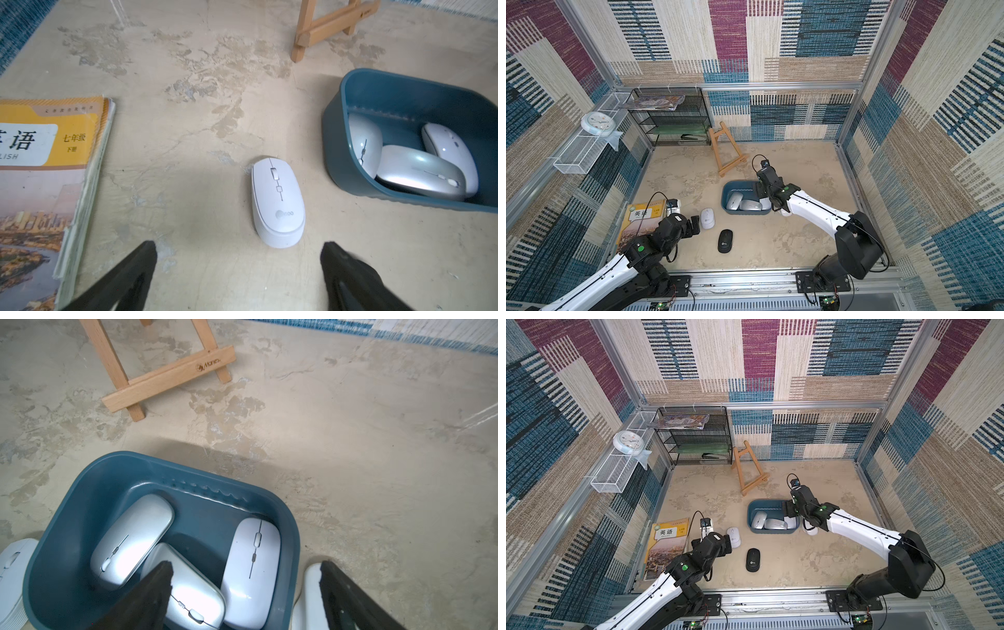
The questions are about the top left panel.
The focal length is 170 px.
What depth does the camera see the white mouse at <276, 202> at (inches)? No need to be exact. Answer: 7 inches.
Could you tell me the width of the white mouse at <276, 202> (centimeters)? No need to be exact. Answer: 6 centimeters.
